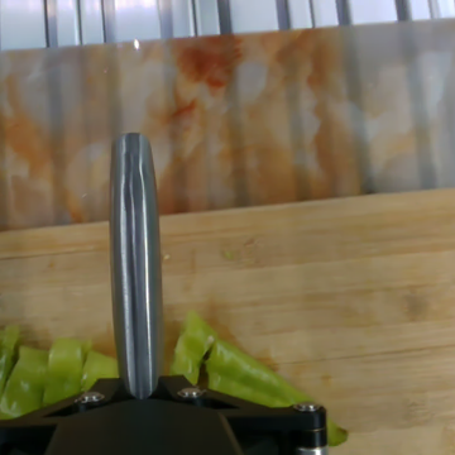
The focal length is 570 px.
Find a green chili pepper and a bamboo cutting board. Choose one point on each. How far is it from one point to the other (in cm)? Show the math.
Green chili pepper: at (22, 400), depth ≈ 32.8 cm
Bamboo cutting board: at (364, 288), depth ≈ 35.1 cm
Difference in the image plane ≈ 21.4 cm
Depth difference = 35.1 - 32.8 = 2.3 cm
Total distance = √(difference in the image plane² + depth difference²) = √(21.4² + 2.3²) = 21.5 cm
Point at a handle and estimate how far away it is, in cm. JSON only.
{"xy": [132, 333], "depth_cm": 15.0}
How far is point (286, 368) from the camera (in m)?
0.346
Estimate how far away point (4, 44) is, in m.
0.402
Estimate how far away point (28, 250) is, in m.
0.362
